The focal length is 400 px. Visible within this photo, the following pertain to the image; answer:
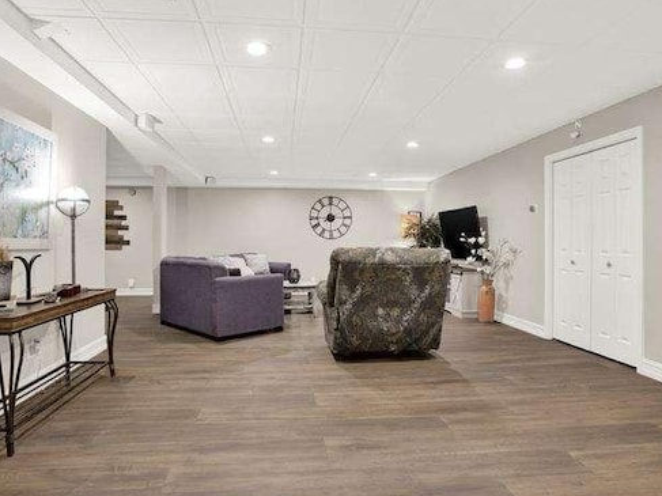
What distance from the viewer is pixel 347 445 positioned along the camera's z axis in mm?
2281

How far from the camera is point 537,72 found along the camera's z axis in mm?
3186

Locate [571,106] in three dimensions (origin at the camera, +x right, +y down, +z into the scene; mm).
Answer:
(2346, -1383, 3950)

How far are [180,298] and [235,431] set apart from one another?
123 inches

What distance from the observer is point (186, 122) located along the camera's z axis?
4453 millimetres

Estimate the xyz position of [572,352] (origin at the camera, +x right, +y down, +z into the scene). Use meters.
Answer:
(2.53, 1.09, 4.27)

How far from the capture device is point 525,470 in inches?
80.5

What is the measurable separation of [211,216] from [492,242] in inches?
230

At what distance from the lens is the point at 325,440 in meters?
2.33

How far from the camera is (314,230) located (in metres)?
9.08

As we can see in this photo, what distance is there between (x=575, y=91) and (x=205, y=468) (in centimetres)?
404

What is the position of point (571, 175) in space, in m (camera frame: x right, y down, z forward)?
(2.68, -0.81, 4.52)

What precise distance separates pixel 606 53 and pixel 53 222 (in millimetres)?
4422

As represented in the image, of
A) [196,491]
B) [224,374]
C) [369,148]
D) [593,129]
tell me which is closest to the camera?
[196,491]

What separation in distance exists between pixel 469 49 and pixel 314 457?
2774 mm

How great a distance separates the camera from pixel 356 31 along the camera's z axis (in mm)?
2527

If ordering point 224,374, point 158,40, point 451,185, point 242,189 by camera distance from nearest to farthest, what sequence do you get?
point 158,40 → point 224,374 → point 451,185 → point 242,189

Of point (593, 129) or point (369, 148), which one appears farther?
point (369, 148)

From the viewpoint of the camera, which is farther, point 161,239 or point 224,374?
point 161,239

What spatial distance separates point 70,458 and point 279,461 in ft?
3.59

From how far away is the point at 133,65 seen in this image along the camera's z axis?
9.79 ft

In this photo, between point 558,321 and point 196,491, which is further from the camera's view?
point 558,321

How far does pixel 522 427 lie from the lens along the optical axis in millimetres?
2522
